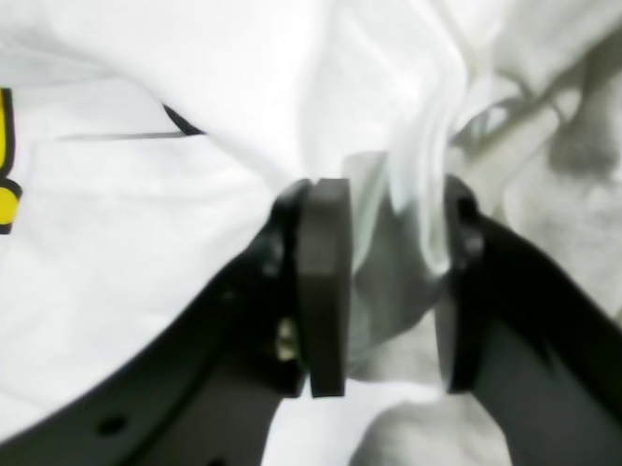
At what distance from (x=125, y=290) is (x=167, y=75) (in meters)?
0.063

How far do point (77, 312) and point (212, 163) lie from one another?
6.1cm

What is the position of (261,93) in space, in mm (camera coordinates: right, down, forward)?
(-12, -36, 132)

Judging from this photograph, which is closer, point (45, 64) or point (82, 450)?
point (82, 450)

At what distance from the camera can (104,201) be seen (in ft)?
0.514

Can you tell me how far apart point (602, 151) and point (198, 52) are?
0.106 meters

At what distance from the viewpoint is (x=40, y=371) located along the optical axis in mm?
167

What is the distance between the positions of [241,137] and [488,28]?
68 mm

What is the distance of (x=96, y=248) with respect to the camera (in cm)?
15.8

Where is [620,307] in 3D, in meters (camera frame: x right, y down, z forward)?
(0.080, 0.019, 0.123)

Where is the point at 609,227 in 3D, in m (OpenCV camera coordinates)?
(0.076, -0.001, 0.120)

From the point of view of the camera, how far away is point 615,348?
6.1 cm

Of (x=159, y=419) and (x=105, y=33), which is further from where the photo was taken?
(x=105, y=33)

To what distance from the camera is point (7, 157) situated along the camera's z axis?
0.167m

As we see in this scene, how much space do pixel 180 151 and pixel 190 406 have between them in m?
0.099

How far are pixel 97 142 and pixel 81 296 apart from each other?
0.149 feet

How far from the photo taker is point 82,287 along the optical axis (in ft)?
0.528

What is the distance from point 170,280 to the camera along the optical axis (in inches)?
6.07

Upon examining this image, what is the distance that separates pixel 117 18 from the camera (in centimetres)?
13.6

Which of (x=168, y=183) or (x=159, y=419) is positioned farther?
(x=168, y=183)

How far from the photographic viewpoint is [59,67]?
150mm
